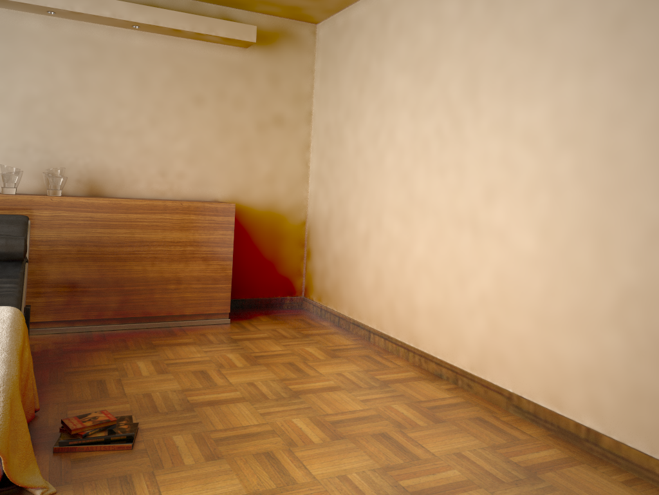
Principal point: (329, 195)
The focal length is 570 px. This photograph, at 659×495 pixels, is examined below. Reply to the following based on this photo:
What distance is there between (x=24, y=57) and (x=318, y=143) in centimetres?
228

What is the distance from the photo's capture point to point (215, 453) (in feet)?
7.10

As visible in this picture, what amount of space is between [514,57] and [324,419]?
1954mm

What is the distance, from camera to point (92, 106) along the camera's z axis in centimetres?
419

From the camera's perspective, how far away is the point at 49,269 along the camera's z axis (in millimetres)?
3695

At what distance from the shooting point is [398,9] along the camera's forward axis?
12.5 ft

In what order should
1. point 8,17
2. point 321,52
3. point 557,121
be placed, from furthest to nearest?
1. point 321,52
2. point 8,17
3. point 557,121

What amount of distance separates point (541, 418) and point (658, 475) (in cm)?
55

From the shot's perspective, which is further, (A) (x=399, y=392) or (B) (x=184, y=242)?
(B) (x=184, y=242)

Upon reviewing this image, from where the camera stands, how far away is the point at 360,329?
4.06 m

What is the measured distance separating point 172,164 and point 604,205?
3.18 metres

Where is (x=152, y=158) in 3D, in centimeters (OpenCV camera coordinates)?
(-136, -29, 439)

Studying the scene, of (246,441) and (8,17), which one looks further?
(8,17)

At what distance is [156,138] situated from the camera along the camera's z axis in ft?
14.4

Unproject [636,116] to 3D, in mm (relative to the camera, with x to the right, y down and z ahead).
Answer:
(1202, -312, 2224)

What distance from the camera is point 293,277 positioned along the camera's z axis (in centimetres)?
493

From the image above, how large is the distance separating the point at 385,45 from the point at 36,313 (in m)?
2.91

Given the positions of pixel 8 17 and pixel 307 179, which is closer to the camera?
pixel 8 17

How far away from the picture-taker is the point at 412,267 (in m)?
3.53

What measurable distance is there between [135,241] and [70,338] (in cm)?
73

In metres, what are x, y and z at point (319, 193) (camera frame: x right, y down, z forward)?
(-0.08, -0.02, 4.78)

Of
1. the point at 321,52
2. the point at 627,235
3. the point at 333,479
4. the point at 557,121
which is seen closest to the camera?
the point at 333,479

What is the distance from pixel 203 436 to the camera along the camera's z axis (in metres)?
2.30
